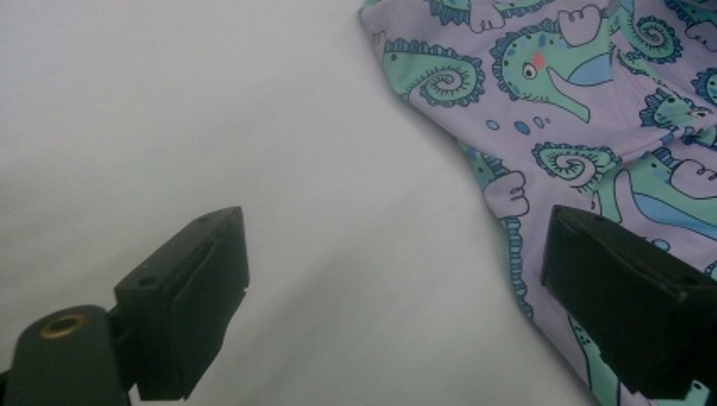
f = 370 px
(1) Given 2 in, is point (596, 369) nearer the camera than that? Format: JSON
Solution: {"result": false}
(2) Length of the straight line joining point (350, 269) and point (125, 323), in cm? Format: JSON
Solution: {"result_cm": 9.1}
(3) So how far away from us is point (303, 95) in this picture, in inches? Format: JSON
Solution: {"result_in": 7.2}
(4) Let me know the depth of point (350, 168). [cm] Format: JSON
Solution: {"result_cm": 16.7}
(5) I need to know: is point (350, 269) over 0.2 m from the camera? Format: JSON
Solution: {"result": false}
